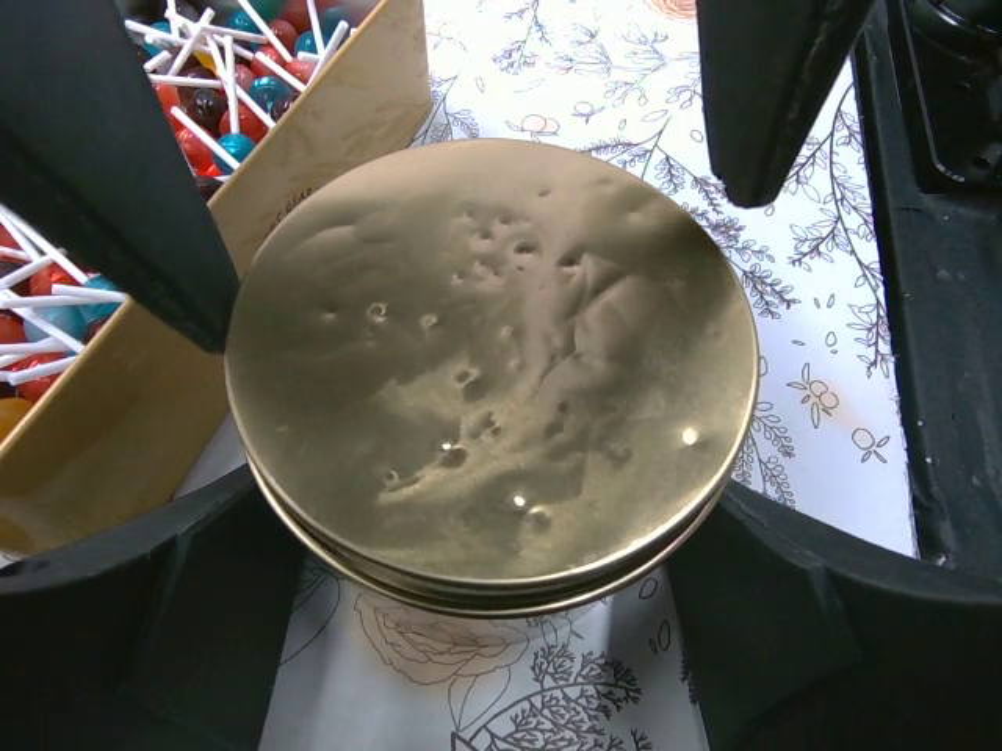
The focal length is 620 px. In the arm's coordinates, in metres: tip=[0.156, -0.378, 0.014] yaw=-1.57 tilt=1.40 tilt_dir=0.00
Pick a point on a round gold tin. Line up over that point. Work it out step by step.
Round gold tin: pixel (492, 352)
Going straight down, the gripper lands at: (482, 455)
Offset right in the picture ≈ 0.001 m
Offset up in the picture ≈ -0.011 m, after correcting for the viewing angle (in raw pixels, the point is above the landing spot)
Picture right, in the arm's axes = (cos(yaw), sin(yaw)) = (cos(-1.57), sin(-1.57)) = (0.001, -1.000)
Picture up, in the arm's axes = (-sin(yaw), cos(yaw)) = (1.000, 0.001)
Move = offset right × picture right + offset up × picture up = 0.001 × (0.001, -1.000) + (-0.011) × (1.000, 0.001) = (-0.011, -0.001) m
Goal = tip + move = (0.156, -0.378) + (-0.011, -0.001) = (0.145, -0.379) m
Length of the move = √((-0.011)² + (-0.001)²) = 0.011 m
Lined up before the move (within 0.02 m)? 0.011 < 0.02, so yes
